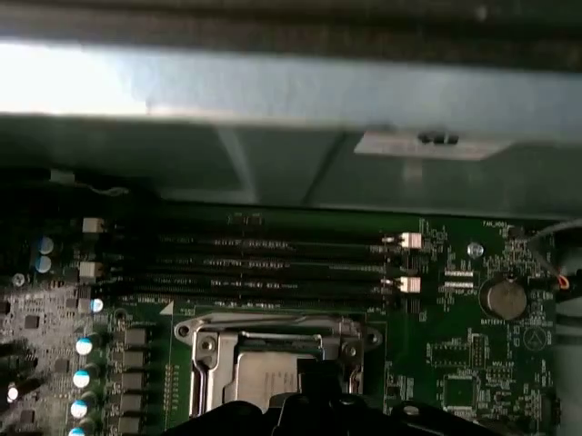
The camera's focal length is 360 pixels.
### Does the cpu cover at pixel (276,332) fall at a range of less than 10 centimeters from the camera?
No

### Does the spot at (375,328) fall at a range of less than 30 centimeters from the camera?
Yes

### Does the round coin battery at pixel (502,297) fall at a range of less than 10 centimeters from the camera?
No

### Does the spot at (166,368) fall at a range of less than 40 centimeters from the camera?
Yes

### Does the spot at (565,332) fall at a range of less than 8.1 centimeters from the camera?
No

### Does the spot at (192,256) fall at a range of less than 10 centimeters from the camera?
No

